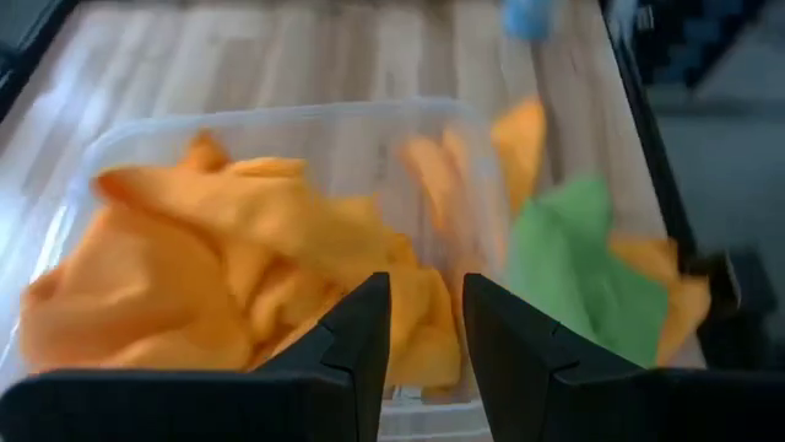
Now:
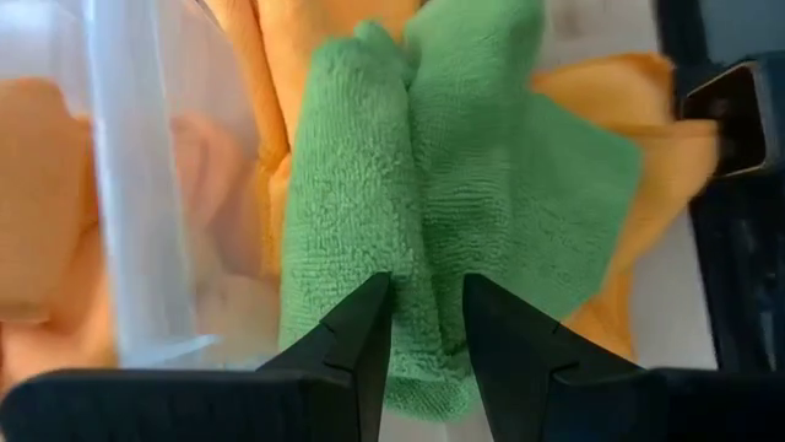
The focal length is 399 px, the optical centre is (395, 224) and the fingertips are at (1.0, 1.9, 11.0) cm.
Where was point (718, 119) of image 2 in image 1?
[707, 276]
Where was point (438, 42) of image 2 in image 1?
[575, 214]
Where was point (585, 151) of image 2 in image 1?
[638, 285]
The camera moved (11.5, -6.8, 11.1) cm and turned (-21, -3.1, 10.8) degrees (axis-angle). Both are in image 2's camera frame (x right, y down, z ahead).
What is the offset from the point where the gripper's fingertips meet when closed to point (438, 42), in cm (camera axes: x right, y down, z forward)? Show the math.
Match in image 1: (575, 214)
Lens distortion: small
Without the rotation = (575, 214) rotated by (21, 3.1, -10.8) degrees = (601, 15)
Disparity in x = 601 - 438 = 163 px
Pixels from centre = 601 - 395 = 206 px
Depth = (focal length * move right - pixels from centre * move ahead) / disparity = (399 * 11.5 - 206 * 11.1) / 163 = (4588.5 - 2286.6) / 163 = 2301.9 / 163 = 14.1 cm
Right of the camera = (x - centre x) * depth / focal length = (438 - 395) * 14.1 / 399 = 1.5 cm
Down from the camera = (y - centre y) * depth / focal length = (42 - 224) * 14.1 / 399 = -6.4 cm
Offset = (right, down, depth) - fingertips = (1.5, -6.4, 14.1) - (1.0, 1.9, 11.0) = (0.5, -8.3, 3.1) cm
Between the fingers? no
